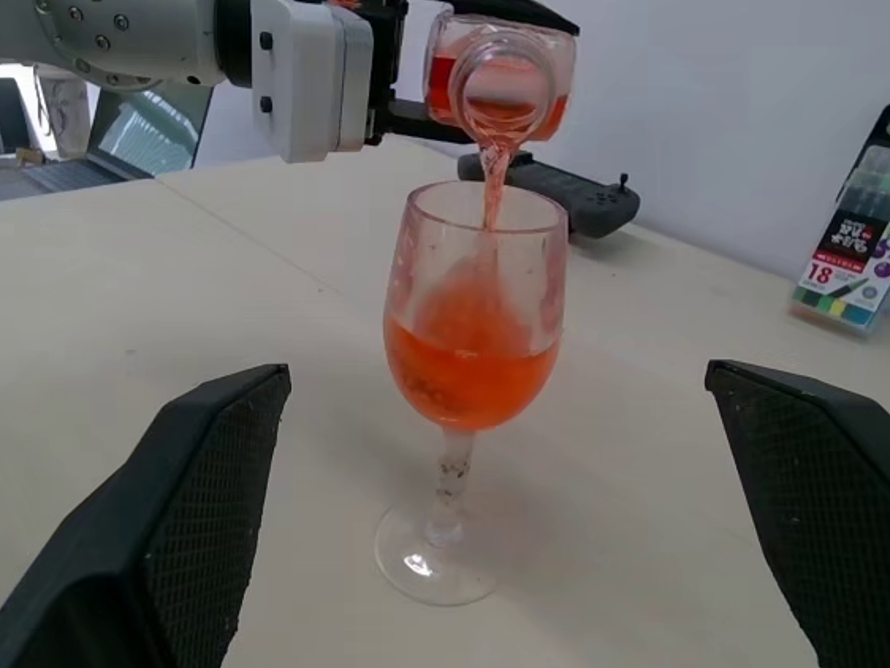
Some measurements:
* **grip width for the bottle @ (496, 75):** 0.05 metres.
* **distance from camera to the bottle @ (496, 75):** 0.22 metres.
